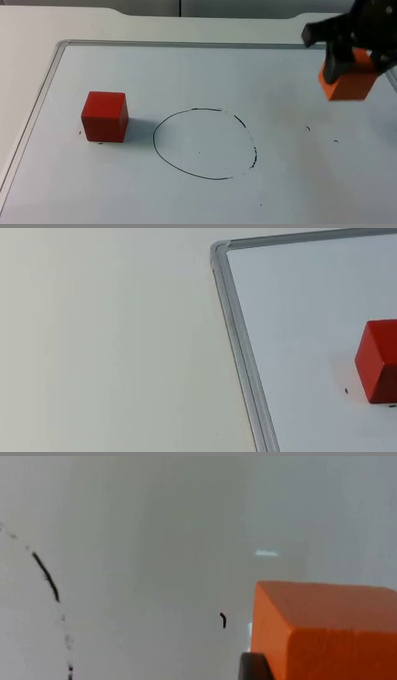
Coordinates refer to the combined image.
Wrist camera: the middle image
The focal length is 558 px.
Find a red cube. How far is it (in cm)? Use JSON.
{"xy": [392, 359], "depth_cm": 43.3}
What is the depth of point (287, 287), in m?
0.58
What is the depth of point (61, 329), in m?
0.57
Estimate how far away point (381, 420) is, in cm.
46.1
